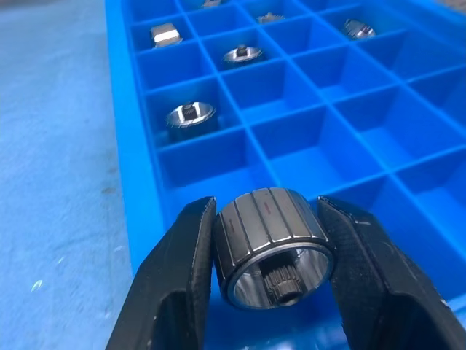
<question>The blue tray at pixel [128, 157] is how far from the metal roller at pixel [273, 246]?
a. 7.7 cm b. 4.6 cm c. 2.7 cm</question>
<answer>a</answer>
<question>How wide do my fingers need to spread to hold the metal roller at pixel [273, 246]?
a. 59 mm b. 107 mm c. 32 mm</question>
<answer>c</answer>
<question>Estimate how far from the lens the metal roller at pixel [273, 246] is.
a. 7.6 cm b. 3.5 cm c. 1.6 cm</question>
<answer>a</answer>
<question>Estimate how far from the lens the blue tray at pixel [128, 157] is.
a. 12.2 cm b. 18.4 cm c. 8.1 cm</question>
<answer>a</answer>
